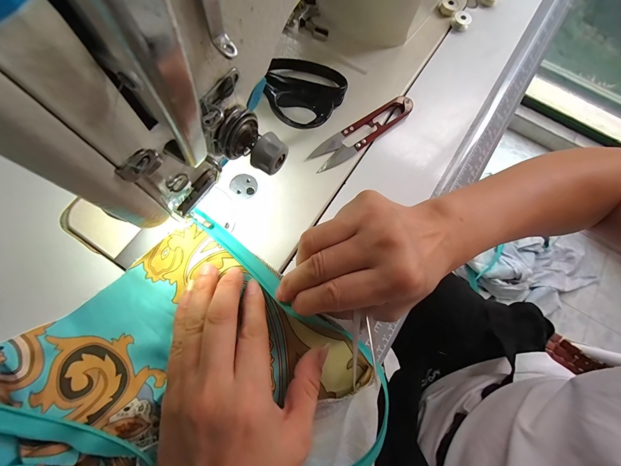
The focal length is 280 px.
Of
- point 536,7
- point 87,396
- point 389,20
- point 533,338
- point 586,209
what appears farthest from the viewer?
point 533,338

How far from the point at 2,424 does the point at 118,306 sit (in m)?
0.08

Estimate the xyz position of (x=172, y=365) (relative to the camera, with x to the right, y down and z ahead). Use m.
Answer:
(-0.092, 0.088, 0.186)

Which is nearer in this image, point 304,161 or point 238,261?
point 238,261

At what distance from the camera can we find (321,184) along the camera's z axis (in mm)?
259

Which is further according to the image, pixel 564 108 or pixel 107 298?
pixel 564 108

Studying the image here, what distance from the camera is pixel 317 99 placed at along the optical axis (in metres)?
0.27

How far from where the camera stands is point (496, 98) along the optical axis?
30.4 centimetres

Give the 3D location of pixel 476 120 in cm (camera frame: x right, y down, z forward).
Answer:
(17.3, -11.7, 29.2)

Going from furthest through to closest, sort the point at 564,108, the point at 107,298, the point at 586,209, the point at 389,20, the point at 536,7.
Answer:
the point at 564,108 > the point at 536,7 > the point at 389,20 > the point at 586,209 > the point at 107,298

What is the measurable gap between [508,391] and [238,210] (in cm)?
36.6

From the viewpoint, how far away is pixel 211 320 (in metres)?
0.18

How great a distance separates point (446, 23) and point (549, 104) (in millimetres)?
1213

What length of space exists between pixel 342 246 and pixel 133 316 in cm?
17.2

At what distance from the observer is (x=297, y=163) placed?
26.1cm

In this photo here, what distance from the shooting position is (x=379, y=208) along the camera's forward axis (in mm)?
181

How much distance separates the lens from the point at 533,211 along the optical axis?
0.783 ft

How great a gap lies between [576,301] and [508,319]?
3.104ft

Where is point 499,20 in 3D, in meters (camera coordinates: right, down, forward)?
(0.225, -0.254, 0.335)

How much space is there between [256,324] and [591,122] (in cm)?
157.7

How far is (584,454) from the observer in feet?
0.67

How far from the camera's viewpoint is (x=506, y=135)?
119.4cm

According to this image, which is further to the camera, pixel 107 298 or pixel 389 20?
pixel 389 20
